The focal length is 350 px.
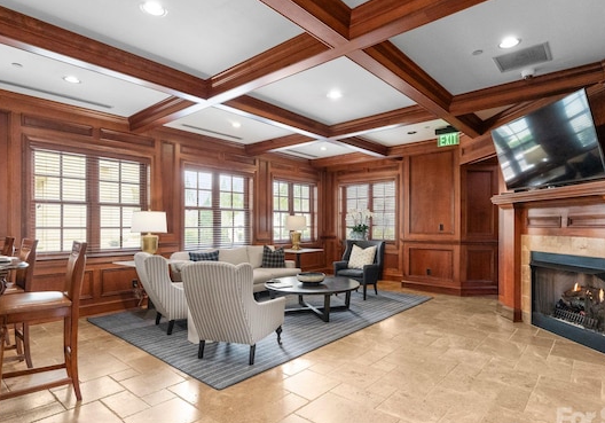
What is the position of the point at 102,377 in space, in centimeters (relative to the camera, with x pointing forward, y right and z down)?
(283, -159, 133)

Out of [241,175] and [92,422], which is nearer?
[92,422]

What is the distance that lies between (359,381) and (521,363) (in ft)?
5.06

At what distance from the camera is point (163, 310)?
388cm

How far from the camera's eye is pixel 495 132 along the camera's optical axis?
4.22 metres

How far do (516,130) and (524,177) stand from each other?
57 centimetres

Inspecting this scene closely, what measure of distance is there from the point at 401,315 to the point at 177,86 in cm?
388

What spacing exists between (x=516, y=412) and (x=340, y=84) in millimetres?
3231

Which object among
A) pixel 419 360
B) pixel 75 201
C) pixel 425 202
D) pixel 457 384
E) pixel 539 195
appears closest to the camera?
pixel 457 384

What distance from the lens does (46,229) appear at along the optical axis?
4.54 m

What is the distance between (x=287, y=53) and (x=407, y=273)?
516 centimetres

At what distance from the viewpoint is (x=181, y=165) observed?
5841 mm

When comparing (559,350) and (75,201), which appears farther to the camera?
(75,201)

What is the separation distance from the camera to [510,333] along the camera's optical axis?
400 cm

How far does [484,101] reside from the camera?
389cm

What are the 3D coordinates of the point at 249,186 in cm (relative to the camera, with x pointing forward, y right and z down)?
(701, -105, -50)

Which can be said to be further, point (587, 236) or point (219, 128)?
point (219, 128)

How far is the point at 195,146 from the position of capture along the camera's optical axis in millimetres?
5992

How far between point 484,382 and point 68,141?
5.35 meters

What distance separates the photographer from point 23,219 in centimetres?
433

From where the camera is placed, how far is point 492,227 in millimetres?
6246

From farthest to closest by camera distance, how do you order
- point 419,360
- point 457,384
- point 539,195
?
point 539,195 > point 419,360 > point 457,384

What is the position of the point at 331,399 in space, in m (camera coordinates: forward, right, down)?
(2.46, 0.21, 1.32)
